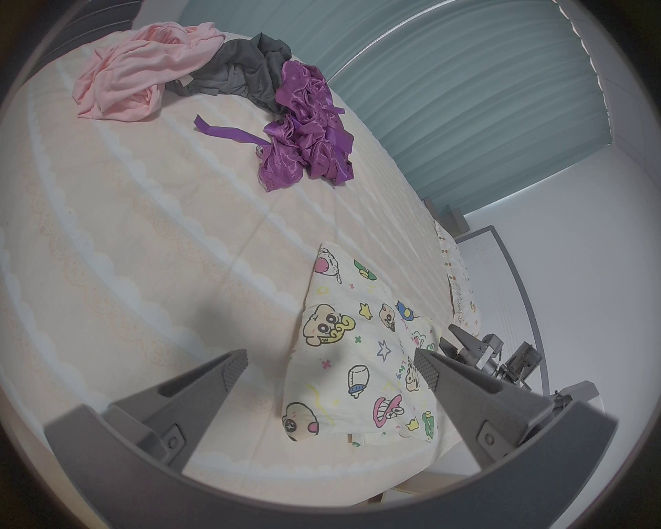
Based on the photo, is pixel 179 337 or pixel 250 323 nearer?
pixel 179 337

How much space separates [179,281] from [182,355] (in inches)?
2.18

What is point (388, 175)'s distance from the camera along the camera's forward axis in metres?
0.727

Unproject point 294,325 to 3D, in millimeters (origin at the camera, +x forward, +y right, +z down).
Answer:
(173, -35, 61)

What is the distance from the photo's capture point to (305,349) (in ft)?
0.469

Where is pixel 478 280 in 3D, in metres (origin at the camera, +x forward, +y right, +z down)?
(1.059, 1.083, 0.112)

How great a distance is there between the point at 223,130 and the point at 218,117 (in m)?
0.038

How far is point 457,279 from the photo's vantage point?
83.9 centimetres

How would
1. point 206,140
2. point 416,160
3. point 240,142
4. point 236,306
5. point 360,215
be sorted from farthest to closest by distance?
point 416,160 → point 360,215 → point 240,142 → point 206,140 → point 236,306

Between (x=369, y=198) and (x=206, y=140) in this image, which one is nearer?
(x=206, y=140)

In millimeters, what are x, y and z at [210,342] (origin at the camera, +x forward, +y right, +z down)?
(114, -91, 59)

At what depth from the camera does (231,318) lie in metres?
0.133

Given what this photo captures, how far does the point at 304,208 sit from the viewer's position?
0.247 metres

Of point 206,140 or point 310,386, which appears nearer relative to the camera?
point 310,386

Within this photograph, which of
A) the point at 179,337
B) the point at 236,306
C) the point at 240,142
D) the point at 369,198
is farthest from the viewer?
the point at 369,198

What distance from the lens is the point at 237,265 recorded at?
153 mm

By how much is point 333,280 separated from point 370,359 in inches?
3.63

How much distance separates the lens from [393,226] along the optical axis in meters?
0.483

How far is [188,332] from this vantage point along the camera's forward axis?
0.106 m

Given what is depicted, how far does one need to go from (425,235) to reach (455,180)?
0.977 meters

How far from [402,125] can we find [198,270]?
5.027 feet

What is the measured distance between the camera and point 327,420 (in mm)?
110

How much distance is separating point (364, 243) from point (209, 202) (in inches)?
10.11
